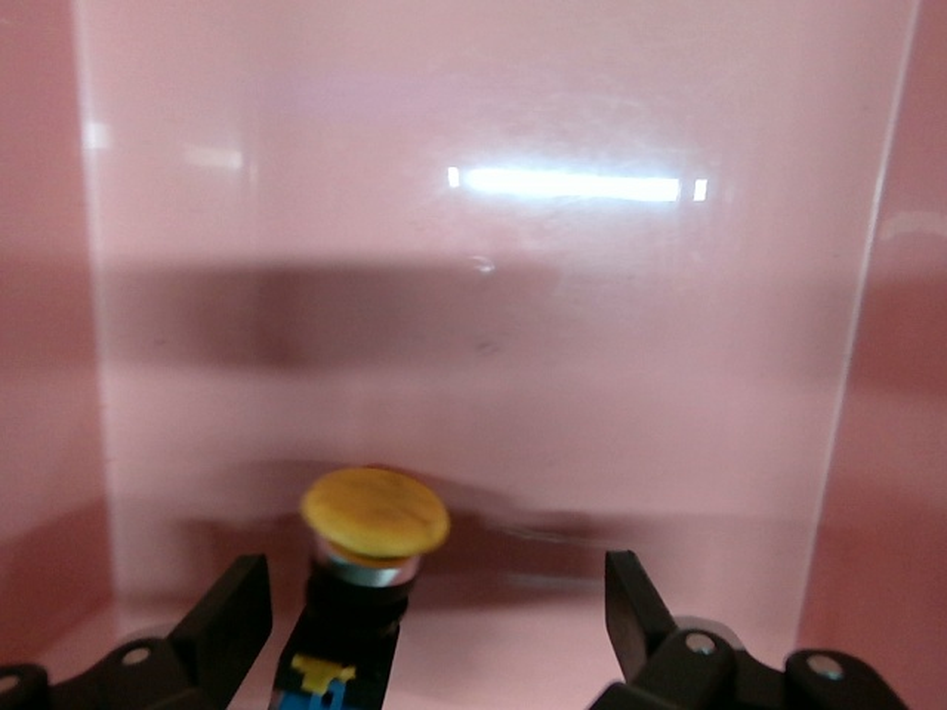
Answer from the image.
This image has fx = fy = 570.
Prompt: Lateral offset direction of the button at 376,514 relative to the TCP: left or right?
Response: left

